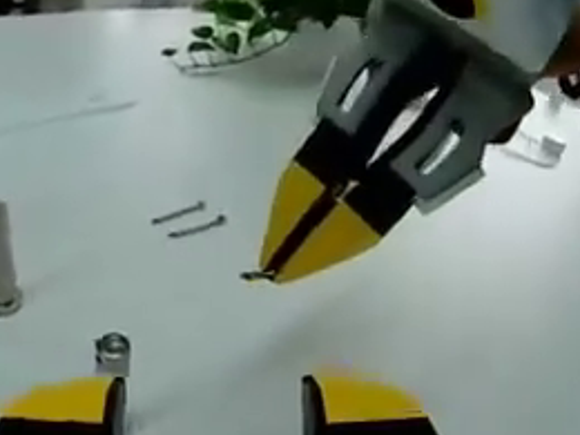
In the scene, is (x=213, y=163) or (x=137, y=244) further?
(x=213, y=163)

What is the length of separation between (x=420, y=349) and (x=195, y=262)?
0.166m

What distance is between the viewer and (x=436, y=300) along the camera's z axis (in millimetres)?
355

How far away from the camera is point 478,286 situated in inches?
15.12

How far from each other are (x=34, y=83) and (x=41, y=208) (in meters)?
0.310

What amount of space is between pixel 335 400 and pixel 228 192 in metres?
0.330

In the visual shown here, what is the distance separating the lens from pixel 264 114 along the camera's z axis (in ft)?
2.014

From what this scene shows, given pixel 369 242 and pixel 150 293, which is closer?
pixel 369 242

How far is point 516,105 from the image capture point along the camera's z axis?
0.549 ft

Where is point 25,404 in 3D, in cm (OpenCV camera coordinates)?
(-5.3, 4.1, 8.2)

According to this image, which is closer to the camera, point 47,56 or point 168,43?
point 47,56

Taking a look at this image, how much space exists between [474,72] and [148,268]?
230 millimetres

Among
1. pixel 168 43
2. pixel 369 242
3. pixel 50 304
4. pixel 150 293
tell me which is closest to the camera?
pixel 369 242

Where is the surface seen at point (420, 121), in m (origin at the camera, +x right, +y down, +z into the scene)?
(0.055, -0.039, 0.190)

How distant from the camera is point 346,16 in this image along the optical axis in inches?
29.34

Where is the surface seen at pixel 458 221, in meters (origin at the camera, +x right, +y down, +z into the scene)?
(0.180, 0.007, 0.482)

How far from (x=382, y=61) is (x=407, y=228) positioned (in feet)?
0.894

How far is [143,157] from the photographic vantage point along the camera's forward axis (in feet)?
1.426

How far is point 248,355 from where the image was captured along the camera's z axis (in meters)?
0.264

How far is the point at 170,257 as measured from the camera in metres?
0.319

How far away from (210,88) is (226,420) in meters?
0.542

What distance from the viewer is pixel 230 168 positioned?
45.7 centimetres

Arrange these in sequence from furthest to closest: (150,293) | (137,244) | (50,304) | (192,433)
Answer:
(137,244) → (150,293) → (50,304) → (192,433)
